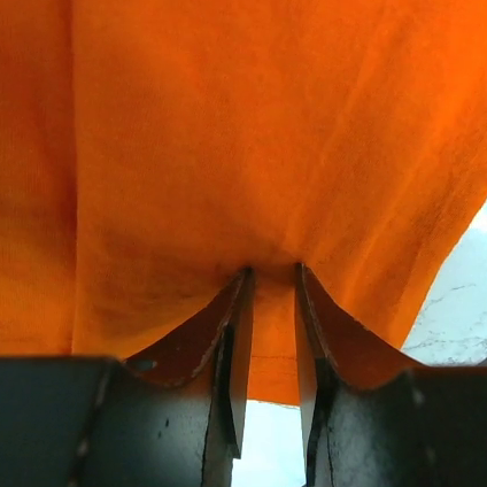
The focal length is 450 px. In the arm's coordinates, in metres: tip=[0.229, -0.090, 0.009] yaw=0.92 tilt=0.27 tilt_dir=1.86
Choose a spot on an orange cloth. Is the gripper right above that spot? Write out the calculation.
Orange cloth: pixel (140, 121)
Spot straight below the gripper: (271, 277)
Error right in the picture ~ -0.031 m
Error up in the picture ~ 0.061 m
Picture right, in the arm's axes = (cos(yaw), sin(yaw)) = (cos(0.92), sin(0.92)) = (0.606, 0.796)
Picture up, in the arm's axes = (-sin(yaw), cos(yaw)) = (-0.796, 0.606)
Move = error right * picture right + error up * picture up = -0.031 * (0.606, 0.796) + 0.061 * (-0.796, 0.606) = (-0.067, 0.012) m
Goal = tip + move = (0.229, -0.090) + (-0.067, 0.012) = (0.162, -0.078) m
Length of the move = sqrt((-0.067)**2 + 0.012**2) = 0.068 m
Lined up (within 0.02 m)? 0.068 >= 0.02, so no
